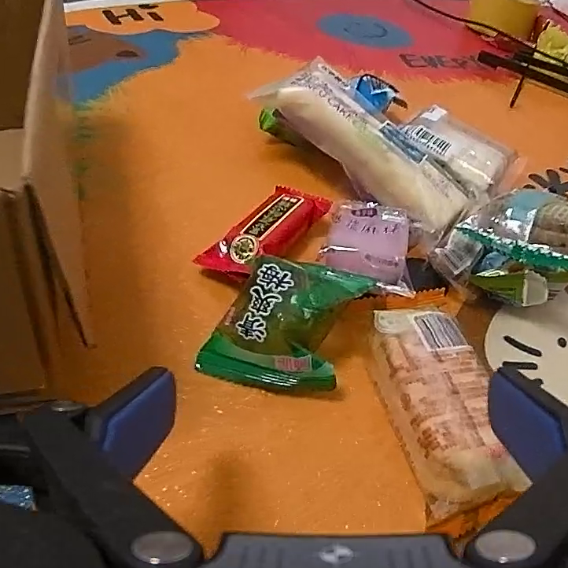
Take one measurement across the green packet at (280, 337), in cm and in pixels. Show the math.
True span ≈ 4.9 cm
Endpoints: (267, 388), (301, 262)
Span in the image = √((301 − 267)² + (388 − 262)²) = 131 px
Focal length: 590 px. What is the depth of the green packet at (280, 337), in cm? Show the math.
Depth = focal length × true span ÷ span in the image = 590 × 4.9 ÷ 131 = 22.1 cm
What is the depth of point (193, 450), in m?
0.192
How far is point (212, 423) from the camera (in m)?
0.202
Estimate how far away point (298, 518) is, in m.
0.180
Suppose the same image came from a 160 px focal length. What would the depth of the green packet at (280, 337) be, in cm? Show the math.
Depth = focal length × true span ÷ span in the image = 160 × 4.9 ÷ 131 = 6.0 cm
